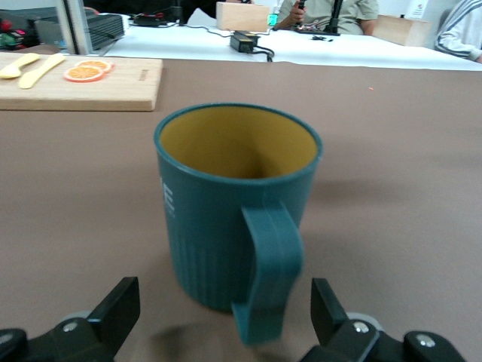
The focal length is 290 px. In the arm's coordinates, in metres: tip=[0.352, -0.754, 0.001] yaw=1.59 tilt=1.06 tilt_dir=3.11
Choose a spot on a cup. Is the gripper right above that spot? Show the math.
Cup: at (227, 196)
Where the gripper would land: (225, 294)
Gap right in the picture ≈ -0.002 m
Gap up in the picture ≈ -0.005 m (as if seen from straight overhead; perspective puts the point's pixel above the landing spot)
Picture right, in the arm's axes = (cos(yaw), sin(yaw)) = (cos(1.59), sin(1.59)) = (-0.019, 1.000)
Picture up, in the arm's axes = (-sin(yaw), cos(yaw)) = (-1.000, -0.019)
Move = gap right * picture right + gap up * picture up = -0.002 * (-0.019, 1.000) + (-0.005) * (-1.000, -0.019) = (0.005, -0.002) m
Target = tip + move = (0.352, -0.754) + (0.005, -0.002) = (0.357, -0.756) m
Length of the move = sqrt(0.005^2 + (-0.002)^2) = 0.005 m
Lined up (within 0.02 m)? 0.005 < 0.02, so yes
